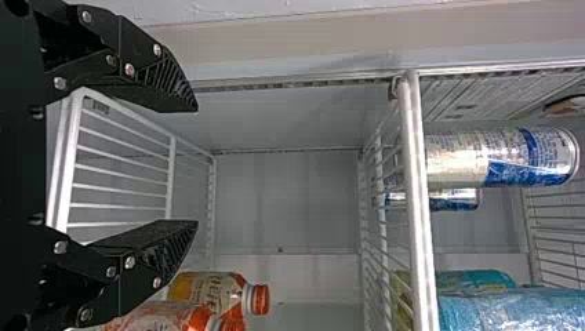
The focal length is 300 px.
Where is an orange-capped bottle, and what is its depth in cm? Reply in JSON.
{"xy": [218, 290], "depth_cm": 38.1}
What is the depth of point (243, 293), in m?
0.385
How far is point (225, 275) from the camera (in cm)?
40.4
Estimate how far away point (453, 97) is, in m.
0.319
